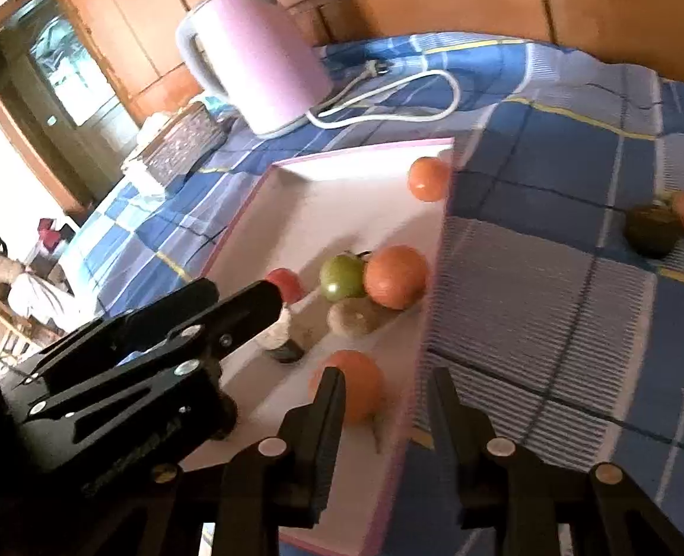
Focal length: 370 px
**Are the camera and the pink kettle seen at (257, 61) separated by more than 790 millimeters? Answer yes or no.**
No.

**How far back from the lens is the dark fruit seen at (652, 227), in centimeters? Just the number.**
16.5

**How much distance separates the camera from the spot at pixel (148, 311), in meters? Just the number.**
0.154

